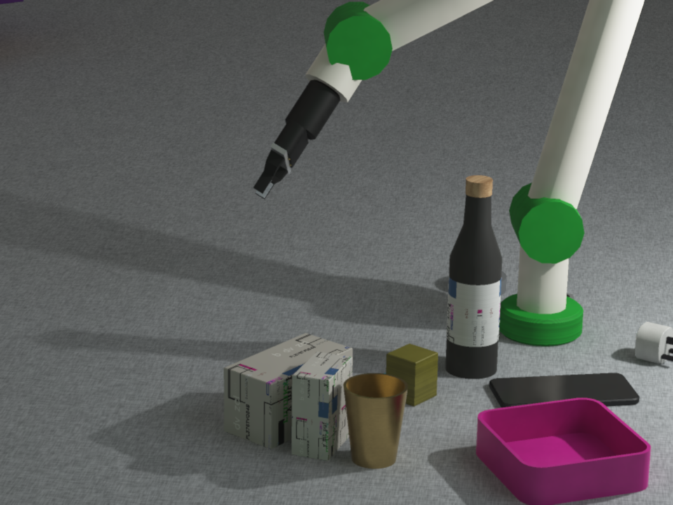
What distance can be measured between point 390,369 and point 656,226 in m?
0.748

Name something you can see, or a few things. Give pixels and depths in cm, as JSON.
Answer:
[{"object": "plug", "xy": [654, 343], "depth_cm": 212.9}, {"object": "phone", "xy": [564, 389], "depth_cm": 204.9}]

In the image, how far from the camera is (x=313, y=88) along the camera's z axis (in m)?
2.163

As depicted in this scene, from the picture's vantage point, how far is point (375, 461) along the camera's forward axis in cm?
186.6

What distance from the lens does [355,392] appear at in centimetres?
188.9

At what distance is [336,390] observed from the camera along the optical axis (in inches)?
73.99

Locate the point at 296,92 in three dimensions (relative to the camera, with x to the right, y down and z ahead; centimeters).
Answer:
(-7.4, -29.4, 334.1)

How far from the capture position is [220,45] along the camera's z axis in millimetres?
3689

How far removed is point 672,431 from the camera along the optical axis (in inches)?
77.52

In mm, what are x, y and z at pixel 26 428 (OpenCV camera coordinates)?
(-331, 189, 1948)

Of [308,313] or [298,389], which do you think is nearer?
[298,389]

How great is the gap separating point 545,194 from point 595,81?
0.147 metres

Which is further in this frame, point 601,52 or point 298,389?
point 601,52

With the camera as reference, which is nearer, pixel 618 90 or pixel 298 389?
pixel 298 389

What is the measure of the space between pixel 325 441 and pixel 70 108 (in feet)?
4.840

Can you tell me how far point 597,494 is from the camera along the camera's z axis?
181.4 centimetres

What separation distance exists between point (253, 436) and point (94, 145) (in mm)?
1169

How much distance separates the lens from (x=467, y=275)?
6.742 feet
